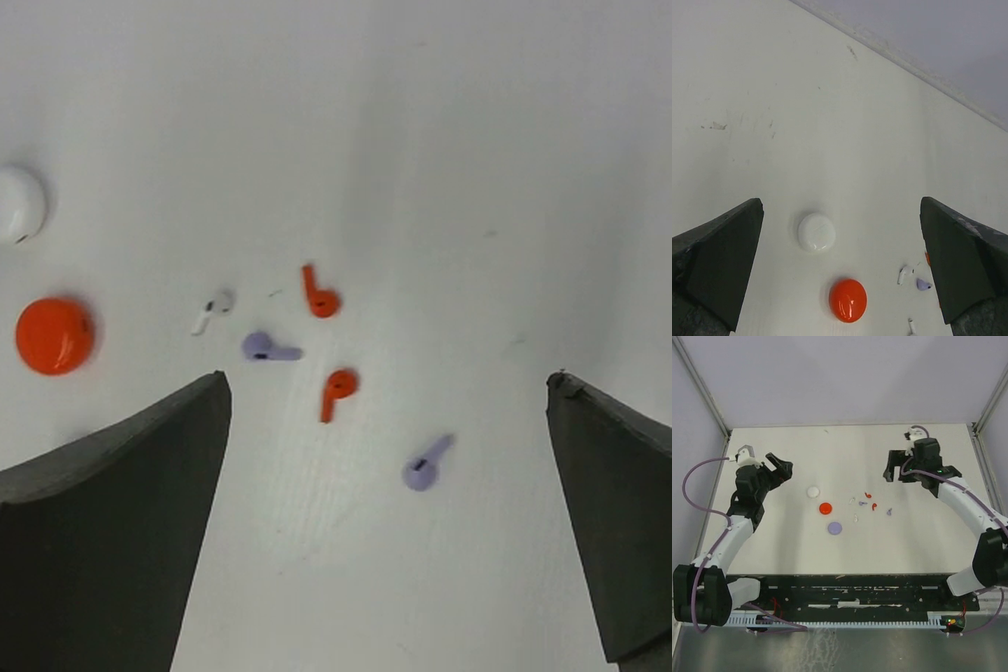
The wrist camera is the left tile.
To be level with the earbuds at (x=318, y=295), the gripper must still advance 12.9 centimeters.
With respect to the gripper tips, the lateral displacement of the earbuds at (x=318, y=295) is 3.9 centimeters to the left.
